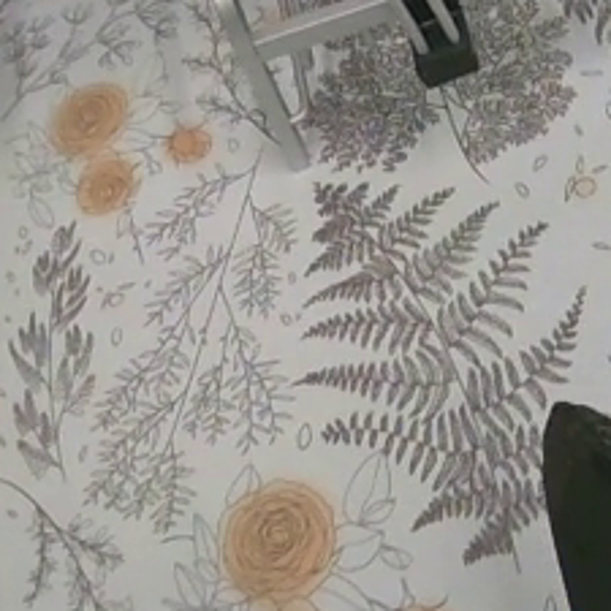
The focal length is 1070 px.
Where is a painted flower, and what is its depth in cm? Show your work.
Position in the image: (281, 528)
Opposite edges: (278, 482), (278, 598)
Size in pixels = 598 - 482 = 116 px
Real size ≈ 3.8 cm
Distance = focal length · real size / size in pixels = 1070 · 3.8 / 116 = 35.1 cm
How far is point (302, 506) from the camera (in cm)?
34.7
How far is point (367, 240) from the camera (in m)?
0.39
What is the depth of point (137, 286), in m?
0.41
